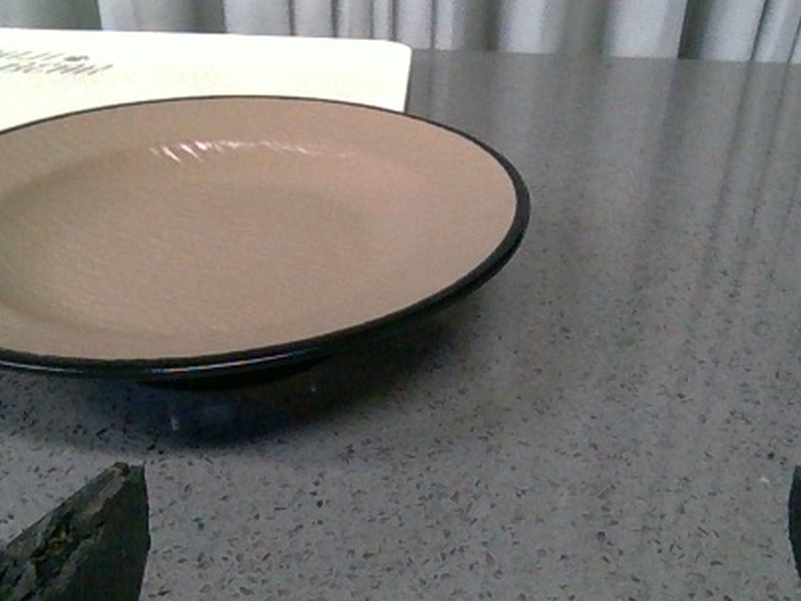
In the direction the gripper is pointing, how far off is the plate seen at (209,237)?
210 millimetres.
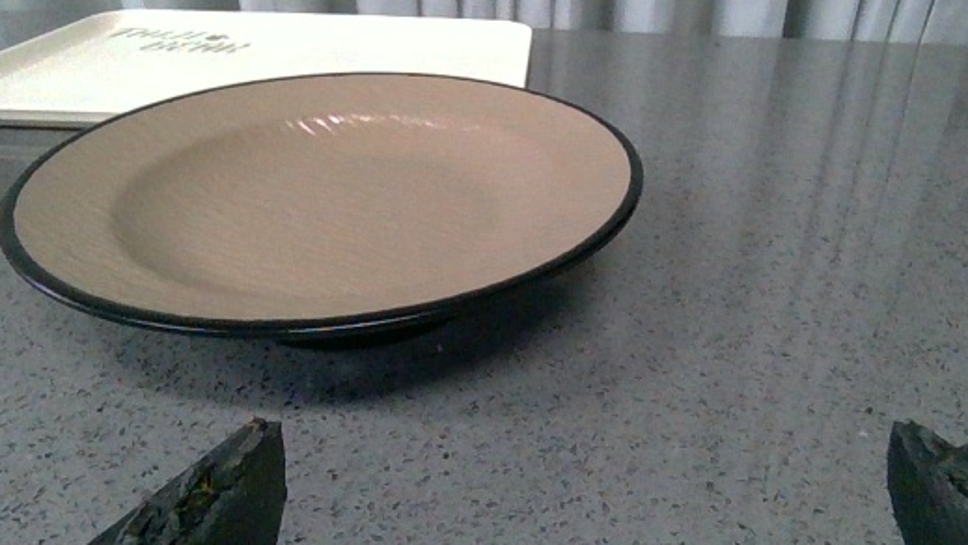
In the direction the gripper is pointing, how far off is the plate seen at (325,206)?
210 millimetres.
